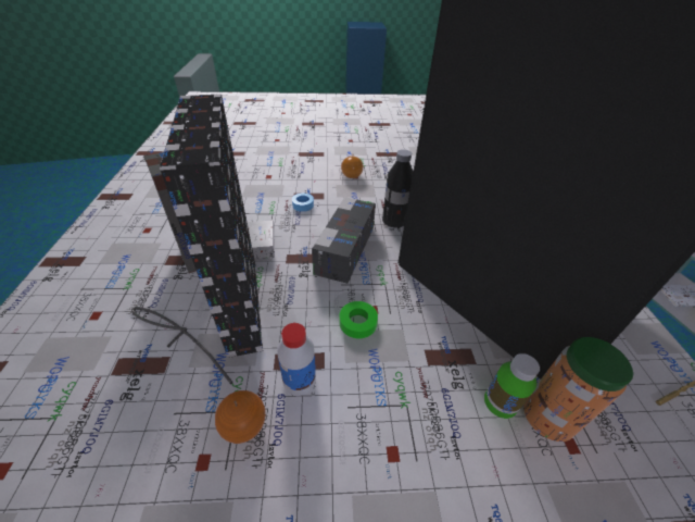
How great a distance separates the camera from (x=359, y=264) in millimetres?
701

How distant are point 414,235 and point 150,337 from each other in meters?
0.47

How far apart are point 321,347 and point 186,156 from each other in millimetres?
340

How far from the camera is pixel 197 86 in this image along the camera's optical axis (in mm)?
1954

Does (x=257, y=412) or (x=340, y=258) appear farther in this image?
(x=340, y=258)

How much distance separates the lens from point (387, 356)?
54.8 centimetres

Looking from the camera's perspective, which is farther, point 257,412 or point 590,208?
point 257,412

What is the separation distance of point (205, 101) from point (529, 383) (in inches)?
21.23

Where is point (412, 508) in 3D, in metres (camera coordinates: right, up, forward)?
(0.073, -0.281, 0.402)

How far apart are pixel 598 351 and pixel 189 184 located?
47.0 cm

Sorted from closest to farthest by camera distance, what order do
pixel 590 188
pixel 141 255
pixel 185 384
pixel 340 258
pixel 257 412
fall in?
1. pixel 590 188
2. pixel 257 412
3. pixel 185 384
4. pixel 340 258
5. pixel 141 255

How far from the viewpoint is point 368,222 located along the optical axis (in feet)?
2.35

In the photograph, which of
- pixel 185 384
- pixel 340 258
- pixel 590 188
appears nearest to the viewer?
pixel 590 188

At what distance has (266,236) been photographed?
70.9 centimetres

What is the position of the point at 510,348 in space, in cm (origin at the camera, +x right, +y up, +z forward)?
(25.4, -13.6, 54.9)

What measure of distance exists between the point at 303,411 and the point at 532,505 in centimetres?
29.3

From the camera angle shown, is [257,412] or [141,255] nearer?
[257,412]

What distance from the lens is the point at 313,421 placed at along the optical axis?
0.47 meters

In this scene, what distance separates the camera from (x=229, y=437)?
41.8 centimetres

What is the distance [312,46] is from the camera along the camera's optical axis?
8.195 feet

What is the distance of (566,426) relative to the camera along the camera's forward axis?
0.43 metres

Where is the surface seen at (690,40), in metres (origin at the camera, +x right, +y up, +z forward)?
(0.265, 0.170, 0.273)

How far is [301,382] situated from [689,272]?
90.38 inches
